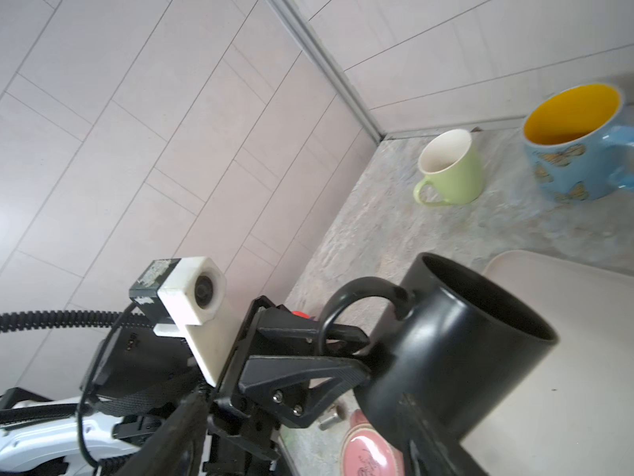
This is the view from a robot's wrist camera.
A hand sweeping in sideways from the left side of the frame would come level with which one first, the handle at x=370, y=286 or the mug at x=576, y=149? The handle
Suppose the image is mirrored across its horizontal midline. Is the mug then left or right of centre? Right
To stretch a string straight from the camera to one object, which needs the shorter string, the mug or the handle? The handle
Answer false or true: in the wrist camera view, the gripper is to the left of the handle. True
